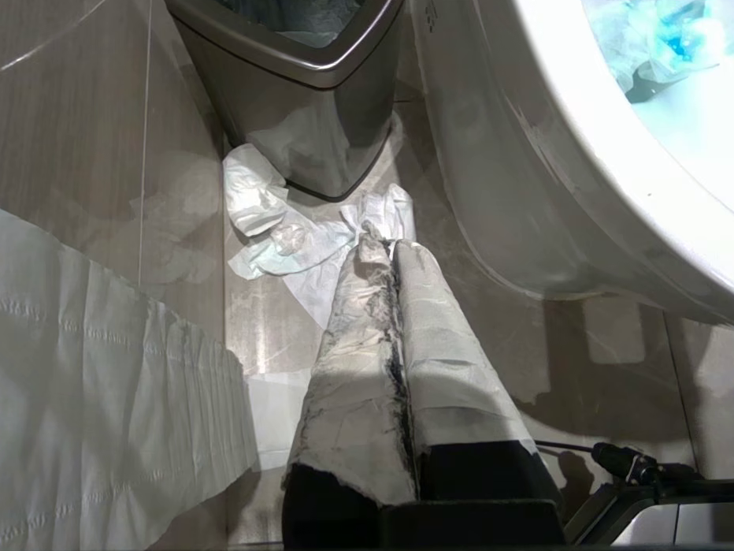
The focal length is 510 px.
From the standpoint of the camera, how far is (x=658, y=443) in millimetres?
667

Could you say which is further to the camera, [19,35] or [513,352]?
[513,352]

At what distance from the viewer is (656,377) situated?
69.3cm

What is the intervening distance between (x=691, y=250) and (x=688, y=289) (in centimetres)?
2.5

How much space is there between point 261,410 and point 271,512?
0.13 m

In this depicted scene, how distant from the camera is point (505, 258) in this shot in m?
0.68

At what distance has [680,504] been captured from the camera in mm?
416

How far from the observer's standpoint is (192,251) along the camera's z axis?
0.59 metres

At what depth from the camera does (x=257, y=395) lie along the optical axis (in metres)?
0.66

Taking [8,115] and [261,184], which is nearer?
[8,115]

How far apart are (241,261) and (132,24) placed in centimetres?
32.9

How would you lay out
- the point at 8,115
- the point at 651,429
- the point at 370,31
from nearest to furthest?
1. the point at 8,115
2. the point at 370,31
3. the point at 651,429

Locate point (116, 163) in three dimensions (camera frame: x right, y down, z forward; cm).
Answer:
(-20.8, -9.3, 41.6)

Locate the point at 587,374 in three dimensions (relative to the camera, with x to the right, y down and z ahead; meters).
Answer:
(0.293, 0.132, 0.691)

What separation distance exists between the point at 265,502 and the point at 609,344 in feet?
1.64

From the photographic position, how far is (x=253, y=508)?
633 mm

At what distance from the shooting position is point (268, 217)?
0.70 m

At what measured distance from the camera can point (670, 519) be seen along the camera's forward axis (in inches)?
16.34

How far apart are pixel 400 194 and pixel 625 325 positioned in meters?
0.36

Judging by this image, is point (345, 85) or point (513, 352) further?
point (513, 352)

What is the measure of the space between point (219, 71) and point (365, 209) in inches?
10.65

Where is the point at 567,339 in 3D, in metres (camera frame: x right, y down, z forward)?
(0.271, 0.087, 0.704)

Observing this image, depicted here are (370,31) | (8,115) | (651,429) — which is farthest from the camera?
(651,429)
